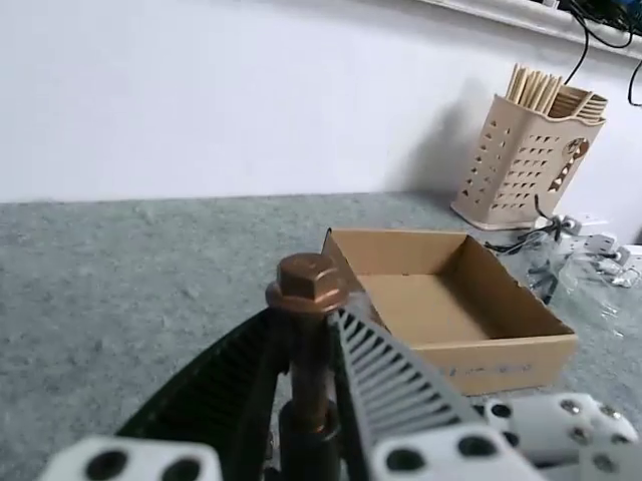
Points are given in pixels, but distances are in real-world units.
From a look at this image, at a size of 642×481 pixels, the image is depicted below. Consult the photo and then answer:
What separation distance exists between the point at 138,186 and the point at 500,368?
0.364 metres

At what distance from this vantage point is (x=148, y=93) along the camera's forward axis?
41.4cm

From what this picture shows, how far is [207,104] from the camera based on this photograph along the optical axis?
0.445m

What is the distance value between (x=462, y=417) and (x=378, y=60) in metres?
0.501

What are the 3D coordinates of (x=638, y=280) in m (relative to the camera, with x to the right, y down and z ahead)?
(0.385, 0.047, 0.549)

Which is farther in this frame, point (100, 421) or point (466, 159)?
point (466, 159)

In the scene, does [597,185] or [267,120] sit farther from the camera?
[597,185]

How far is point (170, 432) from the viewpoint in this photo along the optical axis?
8.1 centimetres

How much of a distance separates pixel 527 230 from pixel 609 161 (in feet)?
1.139

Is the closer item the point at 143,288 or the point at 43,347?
the point at 43,347

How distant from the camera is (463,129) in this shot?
0.641 metres

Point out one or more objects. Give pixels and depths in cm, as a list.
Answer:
- perforated beige holder (537, 150): 55.9 cm
- copper bolt (306, 286): 11.1 cm

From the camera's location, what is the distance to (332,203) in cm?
54.9

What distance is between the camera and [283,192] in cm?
54.2

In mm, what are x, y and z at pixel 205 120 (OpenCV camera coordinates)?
(-114, -120, 452)

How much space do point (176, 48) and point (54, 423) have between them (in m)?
0.317

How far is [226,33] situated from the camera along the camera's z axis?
0.421m

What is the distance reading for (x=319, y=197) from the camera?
1.824ft
